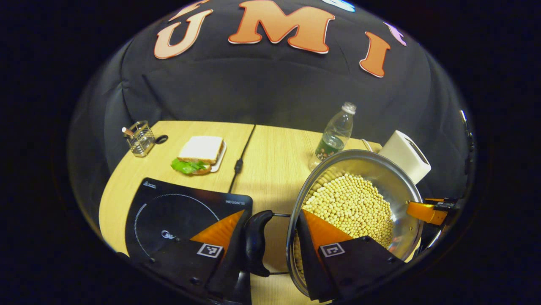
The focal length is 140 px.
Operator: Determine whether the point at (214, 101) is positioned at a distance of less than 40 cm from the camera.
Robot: nope
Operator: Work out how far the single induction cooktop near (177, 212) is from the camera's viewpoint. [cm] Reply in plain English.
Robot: From where the picture was taken, the single induction cooktop near (177, 212) is about 17.5 cm away.
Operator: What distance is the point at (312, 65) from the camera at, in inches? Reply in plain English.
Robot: From the lens, the point at (312, 65) is about 15.3 in away.
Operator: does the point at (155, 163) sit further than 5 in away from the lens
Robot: yep
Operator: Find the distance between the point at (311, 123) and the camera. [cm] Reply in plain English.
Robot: The distance from the camera to the point at (311, 123) is 56.1 cm.
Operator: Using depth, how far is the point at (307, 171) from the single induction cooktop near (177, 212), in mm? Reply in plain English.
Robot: Straight-line distance, the point at (307, 171) to the single induction cooktop near (177, 212): 309 mm.
